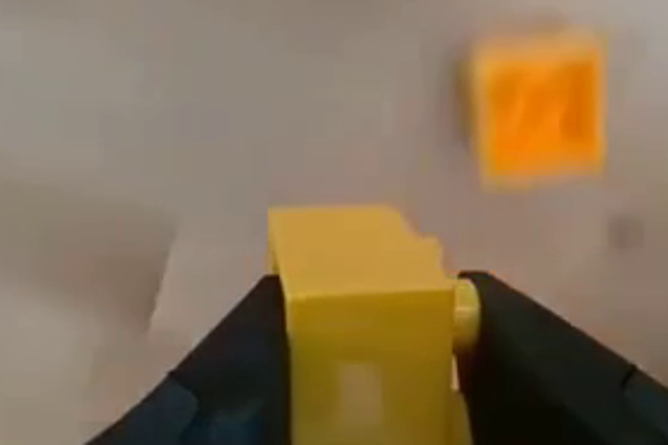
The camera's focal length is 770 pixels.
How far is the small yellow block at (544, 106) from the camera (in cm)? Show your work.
Real span: about 3.3 cm
Edge pixels: (475, 112), (602, 102)
Apparent span = sqrt((602 - 475)^2 + (112 - 102)^2) = 127 px
Distance from the camera = focal length * real span / apparent span = 770 * 3.3 / 127 = 20.0 cm
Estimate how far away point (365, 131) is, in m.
0.226
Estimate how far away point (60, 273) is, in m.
0.248
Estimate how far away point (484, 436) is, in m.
0.090
